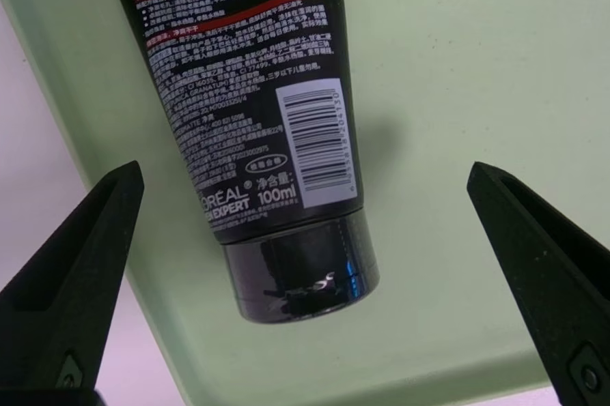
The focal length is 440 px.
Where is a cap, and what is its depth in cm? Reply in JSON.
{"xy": [302, 269], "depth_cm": 12.6}
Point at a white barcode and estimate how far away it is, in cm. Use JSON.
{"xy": [311, 99], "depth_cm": 12.8}
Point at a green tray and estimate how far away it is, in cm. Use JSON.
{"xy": [530, 41], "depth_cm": 14.9}
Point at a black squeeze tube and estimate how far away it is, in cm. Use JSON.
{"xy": [233, 3], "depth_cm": 14.0}
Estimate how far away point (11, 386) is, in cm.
6.2
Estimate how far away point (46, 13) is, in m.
0.159
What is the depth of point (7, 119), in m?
0.173
